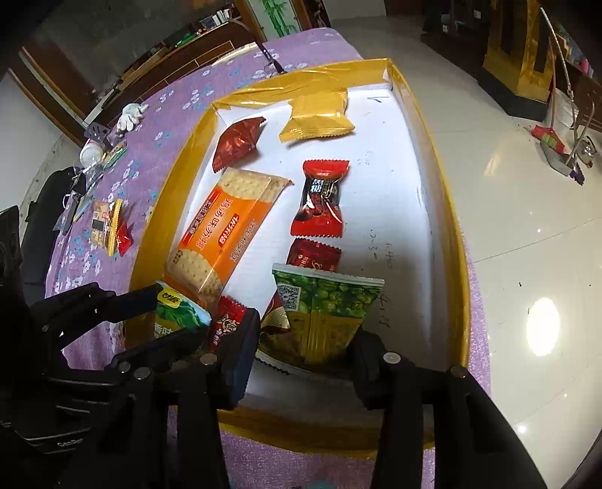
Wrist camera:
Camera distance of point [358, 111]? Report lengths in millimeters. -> 199 millimeters
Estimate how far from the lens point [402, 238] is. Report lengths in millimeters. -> 140 millimeters
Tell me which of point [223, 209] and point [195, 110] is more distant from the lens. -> Point [195, 110]
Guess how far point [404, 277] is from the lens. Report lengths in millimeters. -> 131 millimeters
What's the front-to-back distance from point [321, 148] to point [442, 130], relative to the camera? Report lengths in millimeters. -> 875 millimeters
